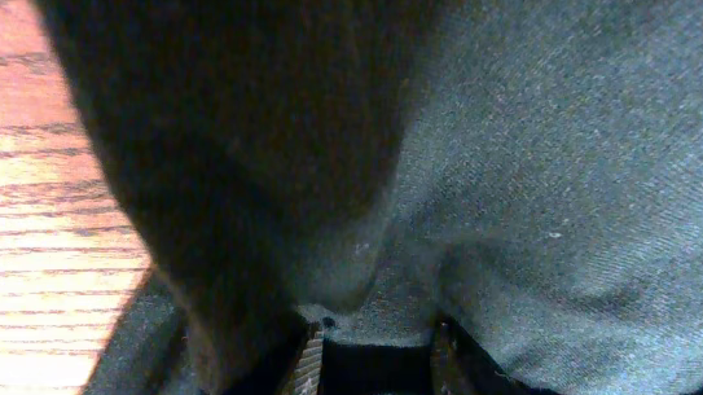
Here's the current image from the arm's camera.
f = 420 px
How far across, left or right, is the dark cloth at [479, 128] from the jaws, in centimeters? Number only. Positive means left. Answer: -1.8
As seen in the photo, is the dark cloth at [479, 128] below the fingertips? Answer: no
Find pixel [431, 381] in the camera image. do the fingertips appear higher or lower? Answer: higher
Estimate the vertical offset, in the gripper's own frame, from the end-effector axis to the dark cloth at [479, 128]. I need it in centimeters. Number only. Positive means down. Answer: -4.9
